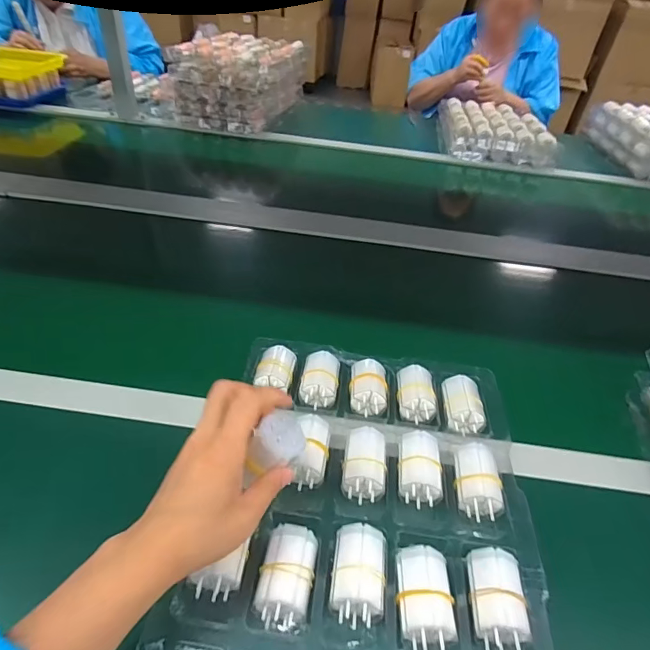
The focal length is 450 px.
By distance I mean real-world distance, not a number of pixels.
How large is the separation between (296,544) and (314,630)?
5.5 cm

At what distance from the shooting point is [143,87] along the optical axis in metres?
1.250

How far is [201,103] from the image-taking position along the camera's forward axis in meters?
1.091

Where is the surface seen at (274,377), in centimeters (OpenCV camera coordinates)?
(-5.1, 5.4, 45.7)

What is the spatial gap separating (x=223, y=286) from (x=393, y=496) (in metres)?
0.403

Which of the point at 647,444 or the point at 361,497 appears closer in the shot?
the point at 361,497

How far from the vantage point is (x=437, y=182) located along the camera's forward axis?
1.130 m

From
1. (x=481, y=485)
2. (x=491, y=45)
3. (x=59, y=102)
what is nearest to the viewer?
(x=481, y=485)

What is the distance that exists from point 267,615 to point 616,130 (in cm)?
137.3

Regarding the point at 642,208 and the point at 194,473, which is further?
the point at 642,208

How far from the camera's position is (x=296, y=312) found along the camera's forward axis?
0.663 m

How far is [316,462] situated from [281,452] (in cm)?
7.5

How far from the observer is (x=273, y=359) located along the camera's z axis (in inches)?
18.70

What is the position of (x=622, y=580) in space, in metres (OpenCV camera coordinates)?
(0.257, 0.221, 0.386)

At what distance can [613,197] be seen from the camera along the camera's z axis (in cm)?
110.5

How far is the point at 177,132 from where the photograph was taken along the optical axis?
1.135 metres

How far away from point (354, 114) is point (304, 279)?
1.043 m

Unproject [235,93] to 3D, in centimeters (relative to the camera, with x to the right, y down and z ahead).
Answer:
(-21.5, -55.2, 106.8)

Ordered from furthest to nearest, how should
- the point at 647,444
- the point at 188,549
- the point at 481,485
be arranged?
the point at 647,444
the point at 481,485
the point at 188,549

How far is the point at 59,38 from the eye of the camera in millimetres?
1396

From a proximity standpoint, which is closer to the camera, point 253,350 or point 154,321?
point 253,350

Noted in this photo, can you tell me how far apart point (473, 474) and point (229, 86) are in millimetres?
1028

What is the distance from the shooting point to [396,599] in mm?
322
